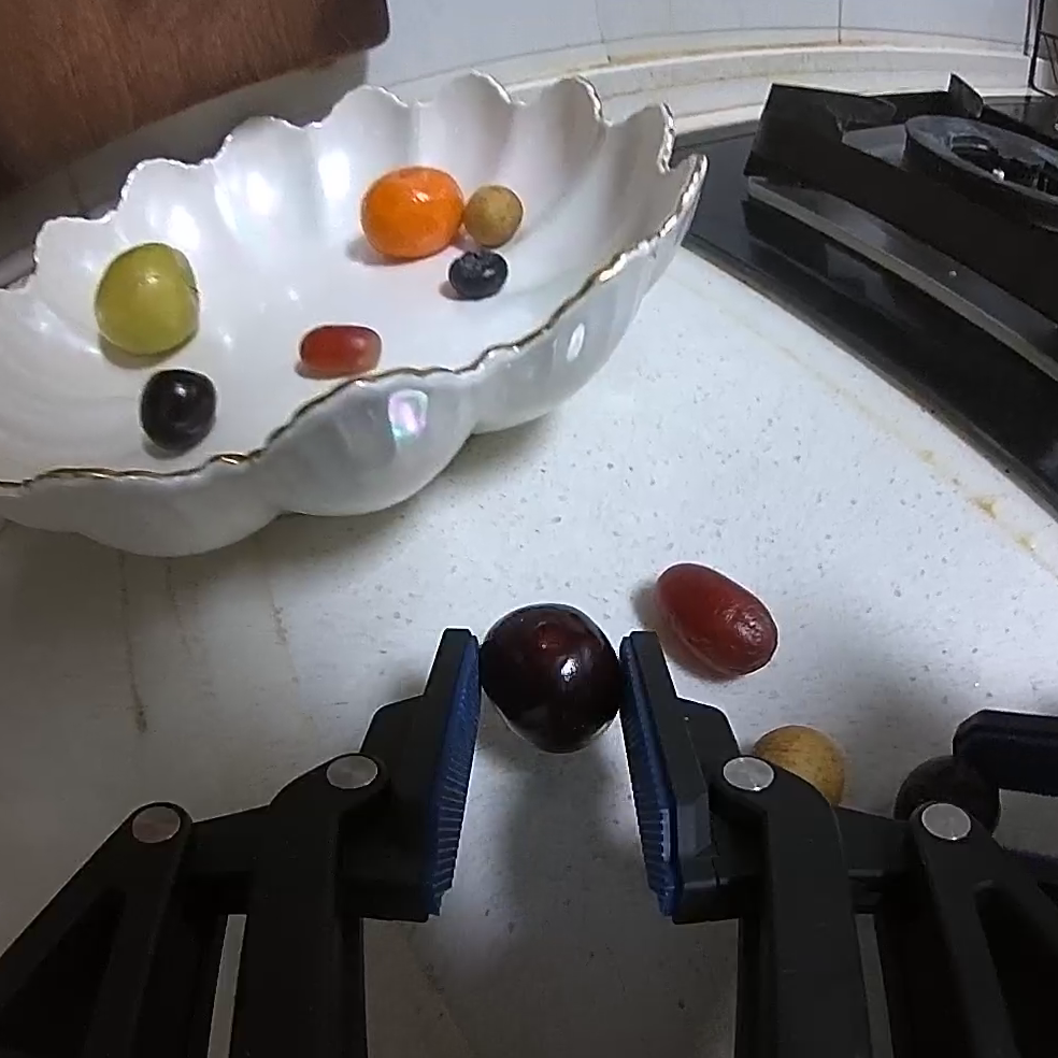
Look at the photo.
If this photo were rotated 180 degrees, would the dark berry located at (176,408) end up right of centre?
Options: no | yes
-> yes
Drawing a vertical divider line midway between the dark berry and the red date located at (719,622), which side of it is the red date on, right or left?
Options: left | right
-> right
